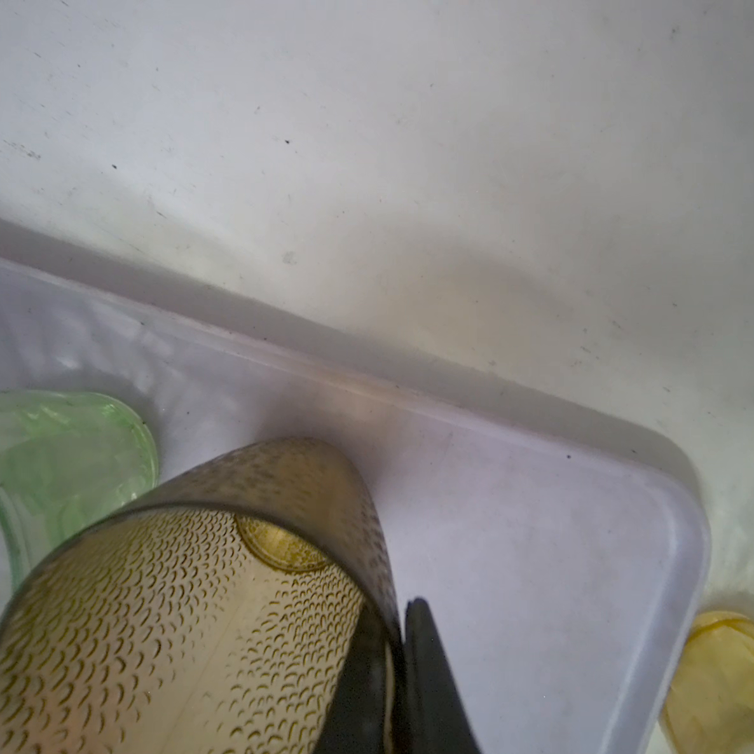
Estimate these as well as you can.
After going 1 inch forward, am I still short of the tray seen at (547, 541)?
Yes
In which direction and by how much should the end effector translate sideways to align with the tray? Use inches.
Right by 2.5 inches
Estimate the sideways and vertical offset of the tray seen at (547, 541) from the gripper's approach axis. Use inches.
Right by 2.5 inches, down by 1.9 inches
